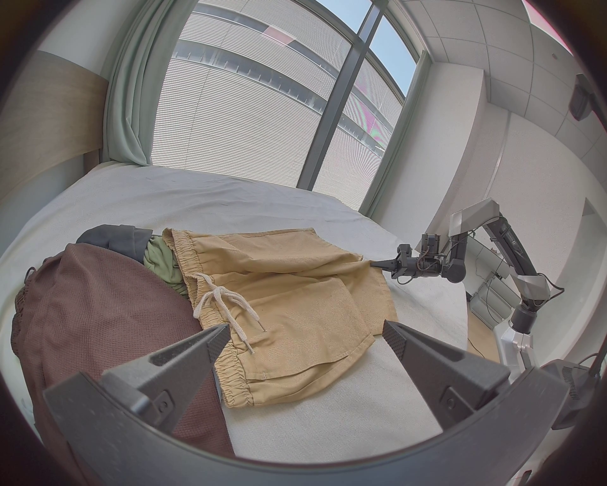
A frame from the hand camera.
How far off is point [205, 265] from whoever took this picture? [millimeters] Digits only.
231
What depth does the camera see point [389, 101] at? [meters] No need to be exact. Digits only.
1.45
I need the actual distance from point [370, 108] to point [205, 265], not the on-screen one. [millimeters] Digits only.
2075
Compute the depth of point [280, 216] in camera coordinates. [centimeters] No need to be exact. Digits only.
65
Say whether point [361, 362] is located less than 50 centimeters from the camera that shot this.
Yes
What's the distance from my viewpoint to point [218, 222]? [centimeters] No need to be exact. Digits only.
43
